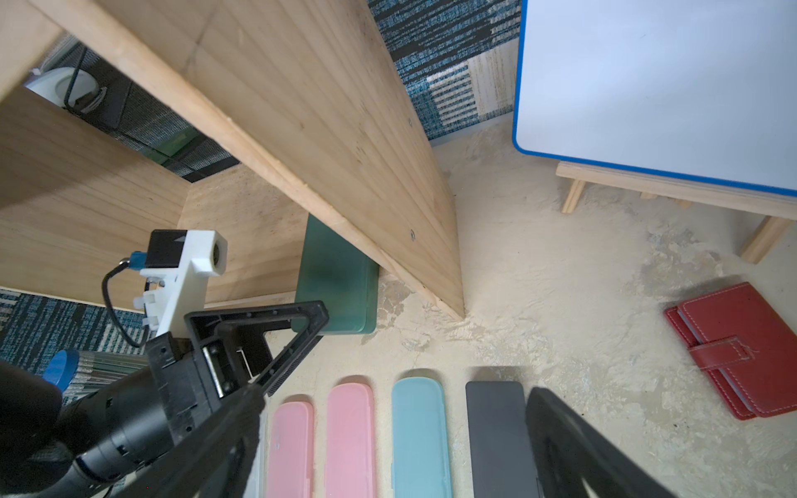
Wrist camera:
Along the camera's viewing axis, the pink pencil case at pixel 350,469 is 0.402m out.
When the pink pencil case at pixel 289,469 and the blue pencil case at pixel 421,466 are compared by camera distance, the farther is the pink pencil case.
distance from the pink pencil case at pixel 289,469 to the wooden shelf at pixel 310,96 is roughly 0.514m
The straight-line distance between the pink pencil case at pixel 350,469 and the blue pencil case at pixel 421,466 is 0.113m.
